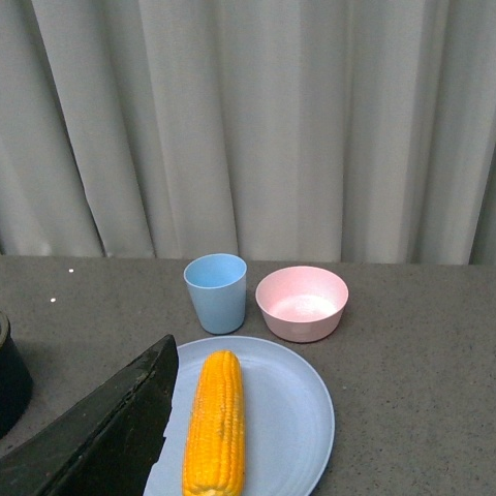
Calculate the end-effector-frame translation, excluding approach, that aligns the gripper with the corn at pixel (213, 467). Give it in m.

0.079 left and 0.234 down

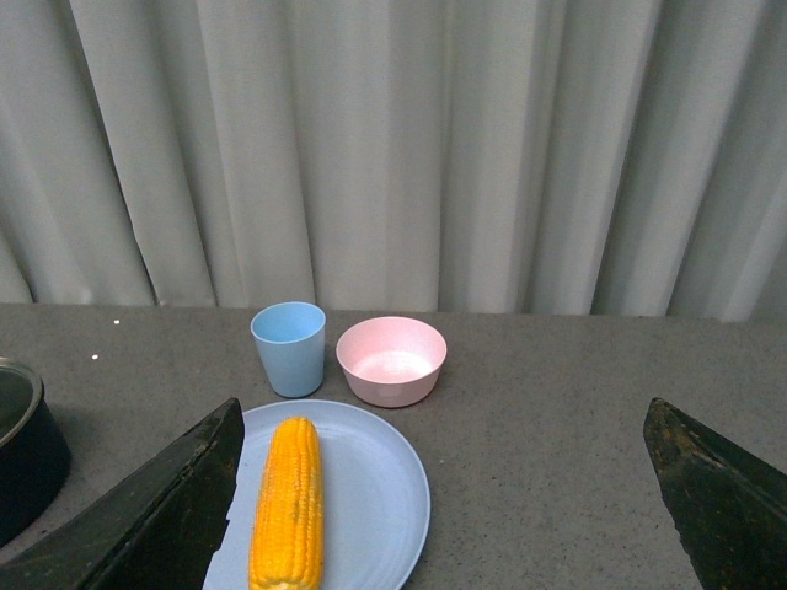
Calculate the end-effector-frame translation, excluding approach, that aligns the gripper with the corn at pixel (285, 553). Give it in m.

0.079 left and 0.234 down

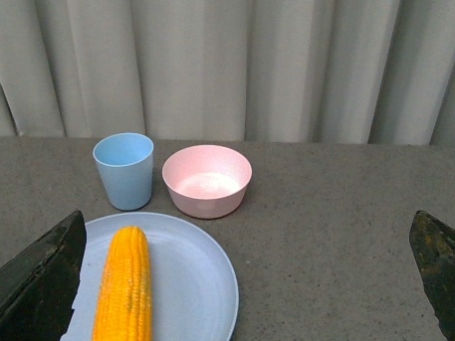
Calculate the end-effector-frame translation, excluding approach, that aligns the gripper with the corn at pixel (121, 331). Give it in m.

0.079 left and 0.234 down

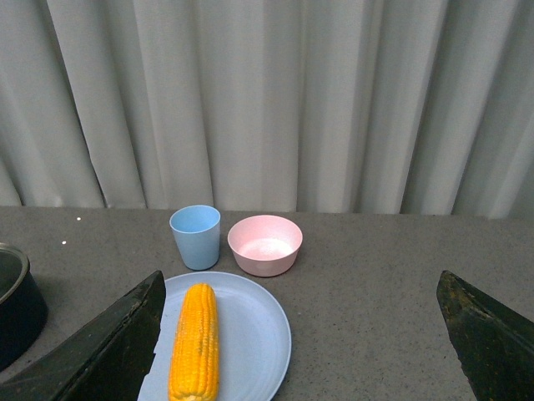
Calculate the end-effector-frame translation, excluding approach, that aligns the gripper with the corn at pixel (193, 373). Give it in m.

0.080 left and 0.235 down

